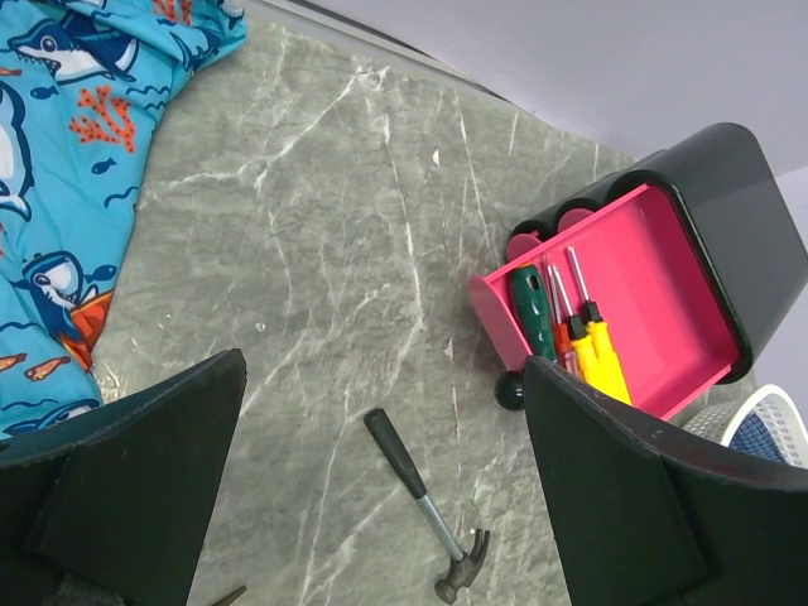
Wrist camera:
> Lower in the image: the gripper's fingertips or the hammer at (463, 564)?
the hammer at (463, 564)
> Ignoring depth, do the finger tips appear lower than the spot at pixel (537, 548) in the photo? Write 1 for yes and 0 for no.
0
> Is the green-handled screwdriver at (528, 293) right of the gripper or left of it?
right
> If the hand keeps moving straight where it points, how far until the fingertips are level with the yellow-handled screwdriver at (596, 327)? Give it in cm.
around 15.6 centimetres
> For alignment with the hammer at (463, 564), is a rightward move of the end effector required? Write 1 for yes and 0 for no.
1
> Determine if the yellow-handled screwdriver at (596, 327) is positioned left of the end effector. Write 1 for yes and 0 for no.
0
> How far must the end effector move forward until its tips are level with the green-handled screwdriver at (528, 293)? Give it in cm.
around 16.3 centimetres
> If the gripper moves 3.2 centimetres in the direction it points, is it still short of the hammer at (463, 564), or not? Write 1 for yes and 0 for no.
0
